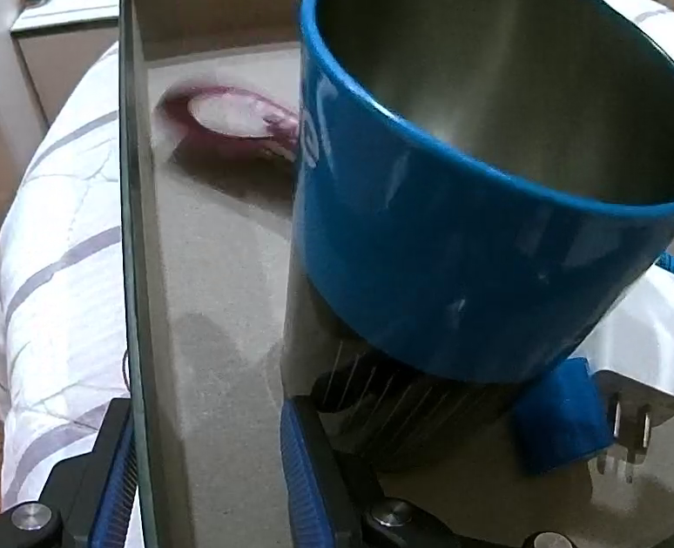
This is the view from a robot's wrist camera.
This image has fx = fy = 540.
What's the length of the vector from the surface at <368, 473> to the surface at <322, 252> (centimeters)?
4 cm or so.
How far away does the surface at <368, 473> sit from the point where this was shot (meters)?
Around 0.09 m.
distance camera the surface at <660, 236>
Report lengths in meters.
Close to 0.06 m.
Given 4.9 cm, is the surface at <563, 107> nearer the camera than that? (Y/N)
N
